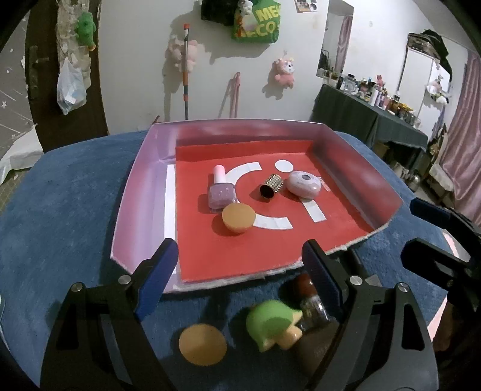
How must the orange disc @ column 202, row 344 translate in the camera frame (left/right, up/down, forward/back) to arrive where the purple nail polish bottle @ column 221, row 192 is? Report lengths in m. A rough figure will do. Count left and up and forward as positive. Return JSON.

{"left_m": -0.01, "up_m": 0.12, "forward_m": 0.12}

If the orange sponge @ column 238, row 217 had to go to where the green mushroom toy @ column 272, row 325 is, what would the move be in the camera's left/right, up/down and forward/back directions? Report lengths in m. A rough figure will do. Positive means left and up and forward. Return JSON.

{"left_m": -0.03, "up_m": -0.07, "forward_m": -0.09}

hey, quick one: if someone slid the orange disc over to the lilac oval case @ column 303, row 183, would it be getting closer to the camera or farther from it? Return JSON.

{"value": "farther"}

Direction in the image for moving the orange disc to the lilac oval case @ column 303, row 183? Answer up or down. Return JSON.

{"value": "up"}

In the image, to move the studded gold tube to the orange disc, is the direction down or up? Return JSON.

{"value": "down"}

